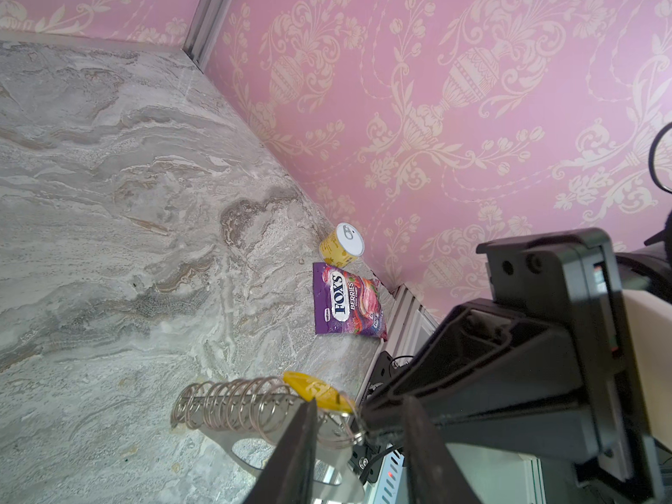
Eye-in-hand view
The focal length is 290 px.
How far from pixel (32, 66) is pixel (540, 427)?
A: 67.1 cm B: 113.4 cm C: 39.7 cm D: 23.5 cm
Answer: A: 67.1 cm
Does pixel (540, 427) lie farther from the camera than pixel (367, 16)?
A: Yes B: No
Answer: B: No
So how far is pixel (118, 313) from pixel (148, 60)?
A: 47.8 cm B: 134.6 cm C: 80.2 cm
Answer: A: 47.8 cm
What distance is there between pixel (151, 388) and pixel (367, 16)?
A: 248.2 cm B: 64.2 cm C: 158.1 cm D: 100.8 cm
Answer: B: 64.2 cm
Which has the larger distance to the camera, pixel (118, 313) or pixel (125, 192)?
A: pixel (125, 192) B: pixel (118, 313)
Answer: A: pixel (125, 192)
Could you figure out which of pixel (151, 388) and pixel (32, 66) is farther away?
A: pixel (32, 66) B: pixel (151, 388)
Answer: A: pixel (32, 66)
